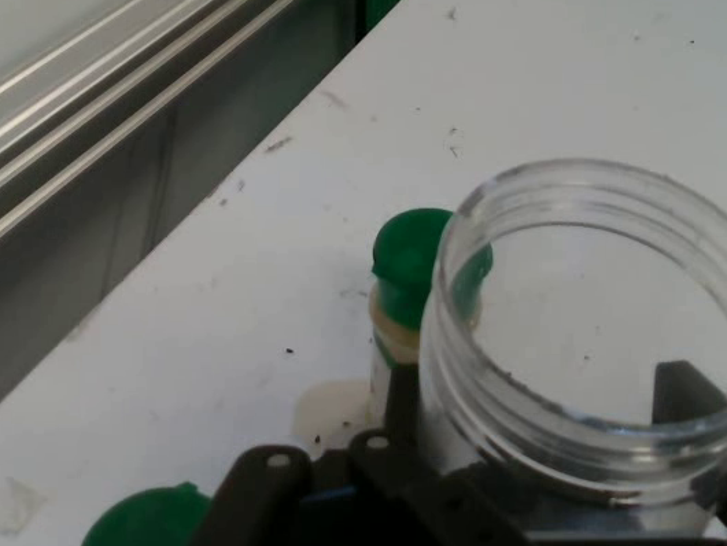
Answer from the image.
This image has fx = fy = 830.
How far does the camera sit from the point at (147, 147)? No need to be exact.
69 cm.
So how far away from us is the point at (715, 192) in this picture? No need to be exact.
43 cm.
Estimate the distance between the camera and the point at (222, 147). No need to be exact.
81 cm.
how far away is the point at (222, 147) from the point at (147, 147)
No need to be exact.
12 cm.
